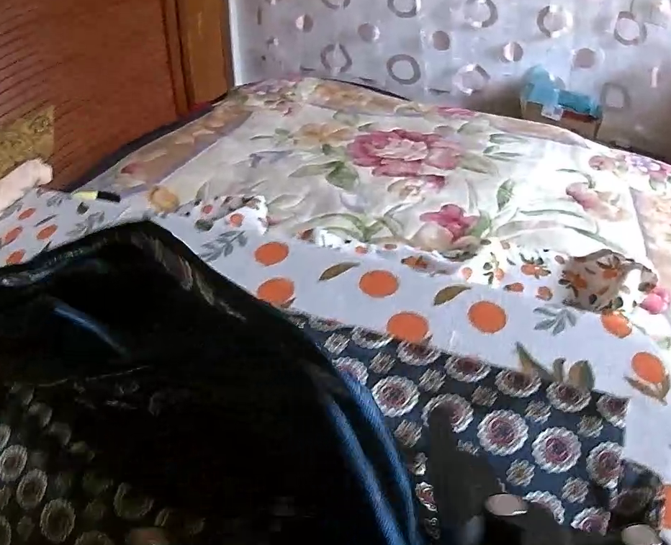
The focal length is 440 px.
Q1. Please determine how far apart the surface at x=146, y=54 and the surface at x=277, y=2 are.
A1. 41.4 inches

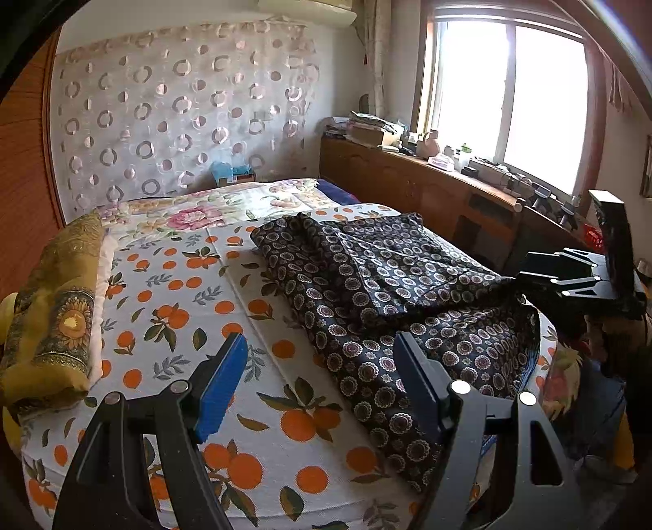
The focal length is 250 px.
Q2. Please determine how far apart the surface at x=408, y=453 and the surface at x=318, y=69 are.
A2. 95.7 inches

